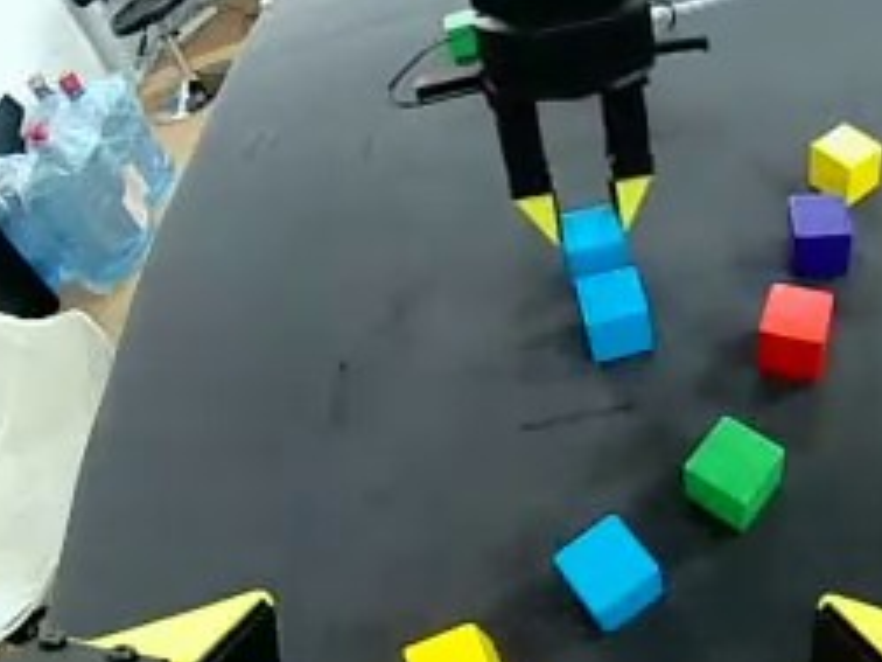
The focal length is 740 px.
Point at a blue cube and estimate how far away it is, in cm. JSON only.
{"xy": [603, 565], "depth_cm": 26.9}
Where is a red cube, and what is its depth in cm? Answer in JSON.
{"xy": [799, 313], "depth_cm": 31.9}
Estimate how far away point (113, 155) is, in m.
1.725
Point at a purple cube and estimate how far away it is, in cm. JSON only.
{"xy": [824, 232], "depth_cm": 34.4}
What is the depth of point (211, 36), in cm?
270.2
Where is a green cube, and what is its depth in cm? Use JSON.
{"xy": [736, 464], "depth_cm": 28.3}
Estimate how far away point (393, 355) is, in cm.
39.5
